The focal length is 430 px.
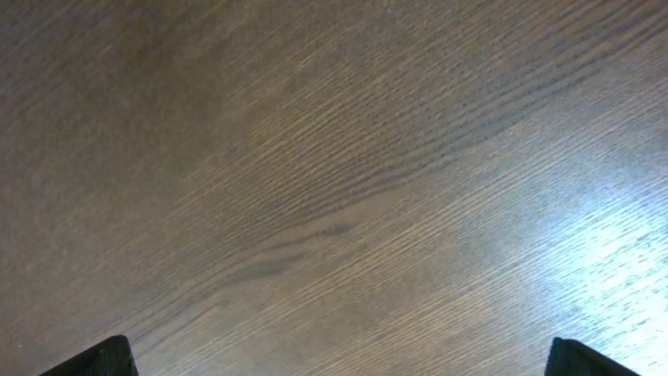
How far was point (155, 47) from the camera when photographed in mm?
259

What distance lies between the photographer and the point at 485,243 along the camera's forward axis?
0.860 ft

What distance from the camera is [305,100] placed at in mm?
256

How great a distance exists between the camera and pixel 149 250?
11.24 inches

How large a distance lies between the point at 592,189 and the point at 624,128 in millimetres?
38

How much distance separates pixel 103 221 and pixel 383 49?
0.686ft

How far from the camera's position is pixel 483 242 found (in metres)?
0.262

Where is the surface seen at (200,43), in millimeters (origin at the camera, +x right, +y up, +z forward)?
(-78, 84, 255)

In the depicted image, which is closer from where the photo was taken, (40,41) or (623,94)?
(623,94)

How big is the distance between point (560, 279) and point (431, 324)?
0.085m

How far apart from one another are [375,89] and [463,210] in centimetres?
8.9

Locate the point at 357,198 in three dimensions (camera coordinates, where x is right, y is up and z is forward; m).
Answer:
(0.014, -0.007, 0.264)

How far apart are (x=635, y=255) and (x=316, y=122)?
20.9 cm

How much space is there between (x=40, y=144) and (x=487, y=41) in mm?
280

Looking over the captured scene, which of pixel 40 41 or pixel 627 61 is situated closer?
pixel 627 61

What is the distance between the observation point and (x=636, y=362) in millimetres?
267

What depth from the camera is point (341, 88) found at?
0.252 m

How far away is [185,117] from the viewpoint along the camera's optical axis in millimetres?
265

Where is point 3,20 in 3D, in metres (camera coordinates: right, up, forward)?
(-0.198, 0.100, 0.264)

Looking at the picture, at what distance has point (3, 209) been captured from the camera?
0.951 feet
